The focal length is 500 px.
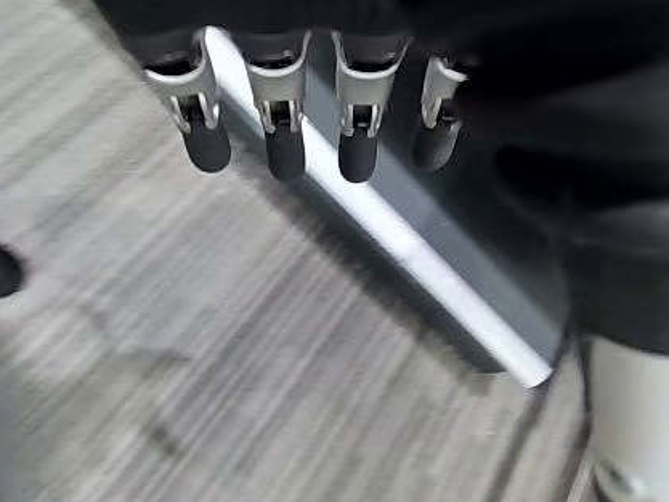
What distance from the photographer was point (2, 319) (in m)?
0.504

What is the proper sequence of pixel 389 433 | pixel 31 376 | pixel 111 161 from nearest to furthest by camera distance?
pixel 31 376
pixel 111 161
pixel 389 433

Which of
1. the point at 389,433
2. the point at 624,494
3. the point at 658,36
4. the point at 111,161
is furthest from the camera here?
the point at 389,433

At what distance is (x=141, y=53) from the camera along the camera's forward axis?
11.1 centimetres

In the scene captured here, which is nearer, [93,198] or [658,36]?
[658,36]

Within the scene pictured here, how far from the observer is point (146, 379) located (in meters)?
0.547

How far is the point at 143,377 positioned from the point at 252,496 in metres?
0.186

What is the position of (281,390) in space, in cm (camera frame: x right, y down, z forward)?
(-6.5, 17.2, 60.9)

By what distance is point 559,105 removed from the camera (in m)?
0.055

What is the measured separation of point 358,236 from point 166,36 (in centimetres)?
56.3

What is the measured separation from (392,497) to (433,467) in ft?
0.254

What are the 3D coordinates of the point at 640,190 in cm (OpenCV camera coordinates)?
(3.3, -0.7, 5.3)

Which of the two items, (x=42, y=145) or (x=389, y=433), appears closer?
(x=42, y=145)

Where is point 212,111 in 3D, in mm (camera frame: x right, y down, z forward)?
(-34, -39, 145)

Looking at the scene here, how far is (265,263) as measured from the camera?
0.631 m

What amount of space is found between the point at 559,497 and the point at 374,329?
0.439 m

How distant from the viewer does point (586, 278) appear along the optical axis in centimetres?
6.1

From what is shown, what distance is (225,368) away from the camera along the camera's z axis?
58.5cm

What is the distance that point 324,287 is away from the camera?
0.661 metres

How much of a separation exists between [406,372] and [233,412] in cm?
24.8

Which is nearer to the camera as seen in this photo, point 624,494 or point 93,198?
point 624,494

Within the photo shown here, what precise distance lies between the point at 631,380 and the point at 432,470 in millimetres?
688

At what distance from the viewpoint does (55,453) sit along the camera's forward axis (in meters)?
0.499
